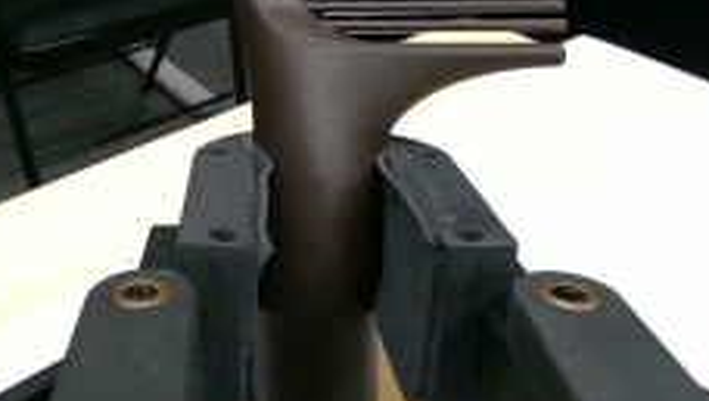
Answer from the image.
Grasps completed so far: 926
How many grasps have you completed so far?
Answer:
I have completed 926 grasps so far.
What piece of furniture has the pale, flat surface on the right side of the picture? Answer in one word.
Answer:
Table
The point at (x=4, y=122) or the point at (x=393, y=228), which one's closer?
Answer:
The point at (x=393, y=228)
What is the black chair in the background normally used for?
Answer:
It is normally used for sitting on.
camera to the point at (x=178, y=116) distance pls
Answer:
Around 152.9 centimetres
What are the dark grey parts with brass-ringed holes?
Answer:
Parts of your gripper
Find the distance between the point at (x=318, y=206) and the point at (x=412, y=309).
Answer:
Around 2.1 centimetres
